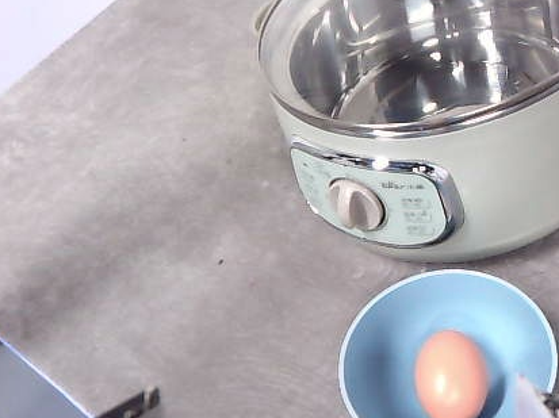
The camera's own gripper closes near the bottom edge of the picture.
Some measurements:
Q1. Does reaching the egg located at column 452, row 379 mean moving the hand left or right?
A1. right

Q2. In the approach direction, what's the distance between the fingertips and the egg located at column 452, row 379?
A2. about 19.1 cm

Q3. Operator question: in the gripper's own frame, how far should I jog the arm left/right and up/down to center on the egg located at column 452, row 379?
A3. right 6.2 cm / down 10.4 cm

